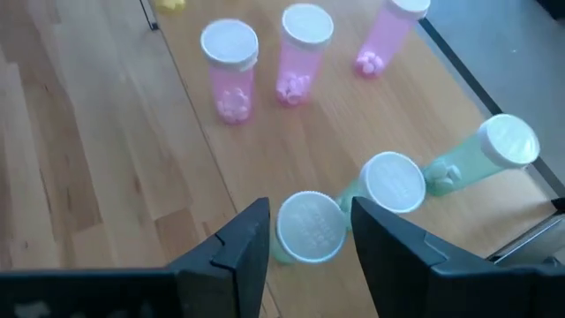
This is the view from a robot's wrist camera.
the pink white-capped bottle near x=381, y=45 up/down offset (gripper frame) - up by 2.4 in
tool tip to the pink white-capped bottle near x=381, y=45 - 5.3 in
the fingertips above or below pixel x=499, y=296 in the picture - above
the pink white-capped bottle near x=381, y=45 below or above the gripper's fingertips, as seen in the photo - above
